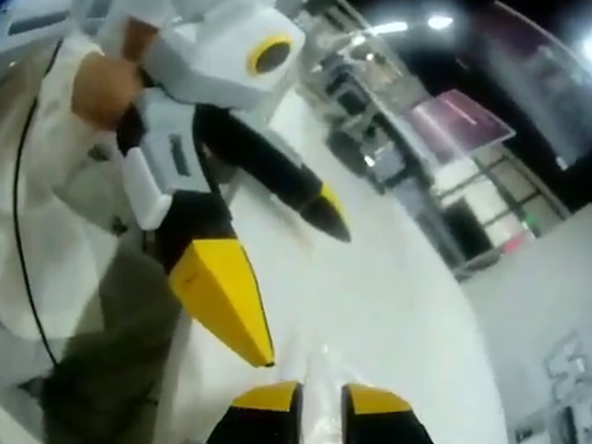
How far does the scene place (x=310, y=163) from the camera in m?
0.343

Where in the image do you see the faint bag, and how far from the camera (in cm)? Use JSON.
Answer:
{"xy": [321, 368], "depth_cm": 15.4}

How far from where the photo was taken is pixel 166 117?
0.350ft

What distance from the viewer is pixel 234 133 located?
0.626ft

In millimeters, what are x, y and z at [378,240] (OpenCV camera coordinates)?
(122, 26, 375)

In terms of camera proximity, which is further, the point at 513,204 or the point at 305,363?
the point at 513,204

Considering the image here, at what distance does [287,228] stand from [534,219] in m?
3.850

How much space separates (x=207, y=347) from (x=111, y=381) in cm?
18.6

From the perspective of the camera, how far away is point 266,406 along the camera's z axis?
77 millimetres

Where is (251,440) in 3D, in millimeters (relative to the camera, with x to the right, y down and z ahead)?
(-15, 63, 57)

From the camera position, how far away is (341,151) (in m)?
0.478

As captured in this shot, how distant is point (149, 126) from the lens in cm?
9.9

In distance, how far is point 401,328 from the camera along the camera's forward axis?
0.275 m

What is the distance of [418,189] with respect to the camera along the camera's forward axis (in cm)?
228.8

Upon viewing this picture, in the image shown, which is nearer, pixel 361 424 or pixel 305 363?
pixel 361 424

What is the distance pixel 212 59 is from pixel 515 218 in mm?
3971

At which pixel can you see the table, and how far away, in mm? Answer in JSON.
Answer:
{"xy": [398, 316], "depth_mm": 288}

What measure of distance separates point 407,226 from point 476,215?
345.0 cm

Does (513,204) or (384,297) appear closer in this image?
(384,297)
